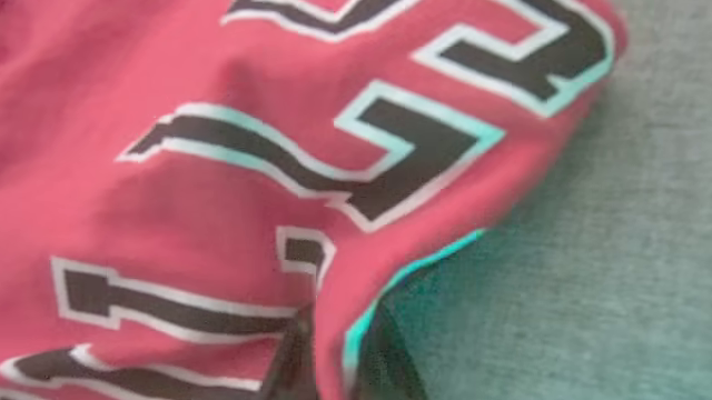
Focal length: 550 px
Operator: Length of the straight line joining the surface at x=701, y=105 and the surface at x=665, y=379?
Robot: Approximately 4.8 cm.
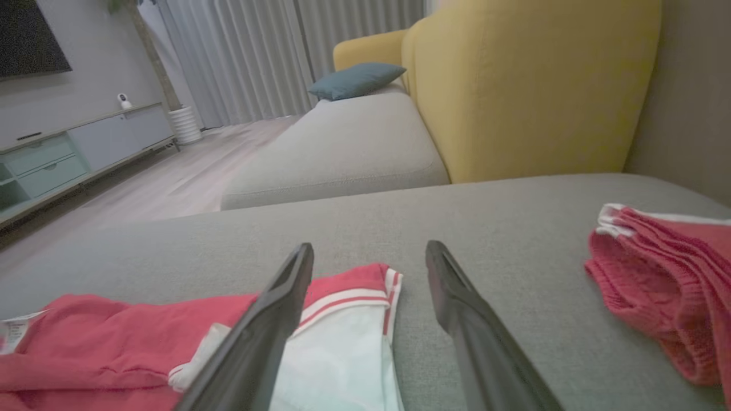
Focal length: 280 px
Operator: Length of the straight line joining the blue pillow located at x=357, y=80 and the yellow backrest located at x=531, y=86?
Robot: Approximately 131.8 cm.
